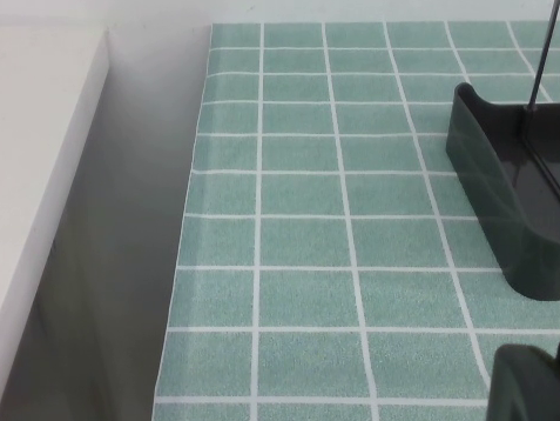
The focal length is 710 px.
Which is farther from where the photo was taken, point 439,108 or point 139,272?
point 139,272

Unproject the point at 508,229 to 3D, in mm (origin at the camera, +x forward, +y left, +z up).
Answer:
(377, -120, -10)

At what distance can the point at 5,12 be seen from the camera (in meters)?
0.592

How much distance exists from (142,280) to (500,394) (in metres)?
0.705

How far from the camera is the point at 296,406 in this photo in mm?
300

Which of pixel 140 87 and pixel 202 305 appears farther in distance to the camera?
pixel 140 87

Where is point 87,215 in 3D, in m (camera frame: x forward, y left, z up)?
(0.726, 0.198, -0.005)

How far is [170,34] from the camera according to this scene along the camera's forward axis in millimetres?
610

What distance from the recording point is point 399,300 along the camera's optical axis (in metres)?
0.351

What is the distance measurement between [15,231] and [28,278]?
0.029 meters

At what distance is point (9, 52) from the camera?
558 mm

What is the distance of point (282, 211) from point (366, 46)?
23.0cm

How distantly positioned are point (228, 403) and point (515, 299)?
15.3 cm

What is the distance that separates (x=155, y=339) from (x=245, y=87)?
1.395ft

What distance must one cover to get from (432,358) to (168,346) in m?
0.120

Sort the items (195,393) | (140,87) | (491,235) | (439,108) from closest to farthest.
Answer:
(195,393) → (491,235) → (439,108) → (140,87)

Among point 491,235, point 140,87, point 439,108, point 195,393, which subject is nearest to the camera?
point 195,393

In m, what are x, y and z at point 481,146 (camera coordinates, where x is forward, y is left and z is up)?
(0.407, -0.115, 0.036)

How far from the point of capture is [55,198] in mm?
430

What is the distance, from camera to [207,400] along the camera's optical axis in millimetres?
301

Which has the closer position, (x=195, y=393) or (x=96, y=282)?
(x=195, y=393)

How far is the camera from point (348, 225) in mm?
396

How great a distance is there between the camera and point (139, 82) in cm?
63.6
